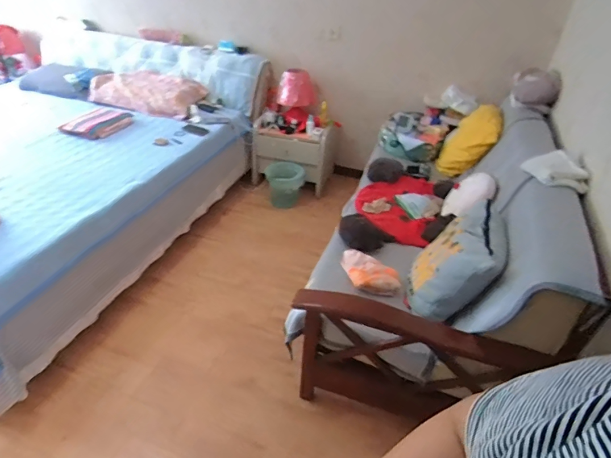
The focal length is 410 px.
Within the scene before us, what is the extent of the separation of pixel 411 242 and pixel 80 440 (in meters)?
1.43

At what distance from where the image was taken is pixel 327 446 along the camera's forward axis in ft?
4.73

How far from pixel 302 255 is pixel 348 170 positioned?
886mm

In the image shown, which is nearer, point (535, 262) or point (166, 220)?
point (535, 262)

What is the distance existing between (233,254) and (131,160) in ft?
2.38

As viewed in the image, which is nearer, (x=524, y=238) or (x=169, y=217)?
(x=524, y=238)

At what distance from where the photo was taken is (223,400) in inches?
63.42

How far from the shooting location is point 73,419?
147.8cm

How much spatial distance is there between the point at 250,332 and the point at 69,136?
148.3 cm

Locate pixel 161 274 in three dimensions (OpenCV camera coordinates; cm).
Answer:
(-75.4, 23.5, 214.7)

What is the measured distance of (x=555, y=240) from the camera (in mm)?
1237

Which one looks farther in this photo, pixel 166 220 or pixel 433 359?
pixel 166 220

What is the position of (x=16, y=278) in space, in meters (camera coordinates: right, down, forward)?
(-1.047, 0.178, 1.480)

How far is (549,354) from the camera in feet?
3.77

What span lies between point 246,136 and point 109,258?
4.015 feet

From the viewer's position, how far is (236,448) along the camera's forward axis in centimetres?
143.7

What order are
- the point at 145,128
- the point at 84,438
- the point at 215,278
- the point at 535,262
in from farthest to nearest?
1. the point at 145,128
2. the point at 215,278
3. the point at 84,438
4. the point at 535,262

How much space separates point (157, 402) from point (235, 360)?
0.34 m

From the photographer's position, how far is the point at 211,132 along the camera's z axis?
2451mm

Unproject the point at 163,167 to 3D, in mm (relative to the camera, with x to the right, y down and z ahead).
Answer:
(-729, -315, 2119)

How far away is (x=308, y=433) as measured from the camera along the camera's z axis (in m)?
1.48

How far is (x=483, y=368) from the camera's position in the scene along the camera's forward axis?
1.18 meters

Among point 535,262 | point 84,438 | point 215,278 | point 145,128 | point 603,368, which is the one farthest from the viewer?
point 145,128
